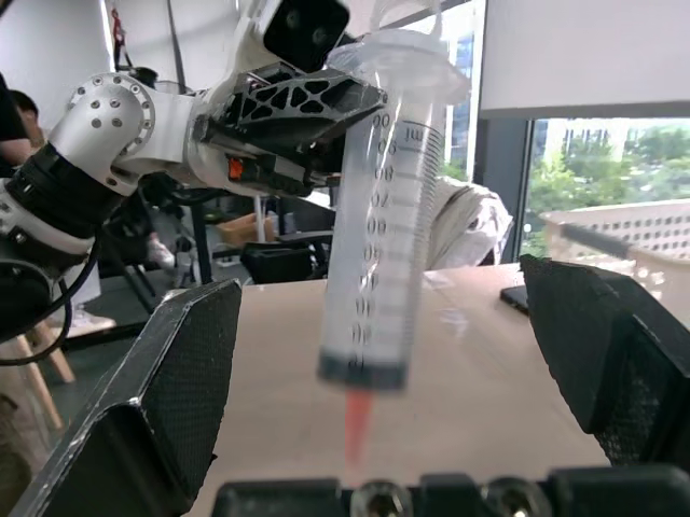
What's the depth to pixel [659, 57]?
Answer: 641 mm
What's the depth to pixel [152, 487]?
Answer: 64 mm
What's the depth to pixel [469, 312]?
Answer: 517 mm
What's the depth to pixel [423, 415]?
Answer: 330 mm
What's the depth to pixel [178, 495]?
Answer: 68 mm
What's the depth to pixel [129, 378]?
Answer: 62 mm
How far is pixel [652, 388] from where the picture was taken?
Answer: 61 mm
Let me check the distance from pixel [423, 415] to pixel [178, 495].
Answer: 290 mm
